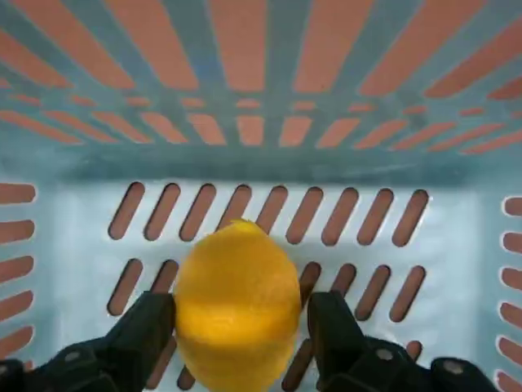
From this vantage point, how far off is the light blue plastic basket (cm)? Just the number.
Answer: 14.0
